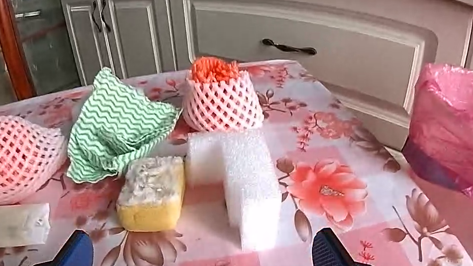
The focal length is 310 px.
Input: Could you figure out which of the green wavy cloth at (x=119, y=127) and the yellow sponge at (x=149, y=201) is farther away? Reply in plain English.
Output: The green wavy cloth, it's more distant.
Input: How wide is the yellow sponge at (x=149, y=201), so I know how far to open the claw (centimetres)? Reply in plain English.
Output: My estimate is 5.1cm.
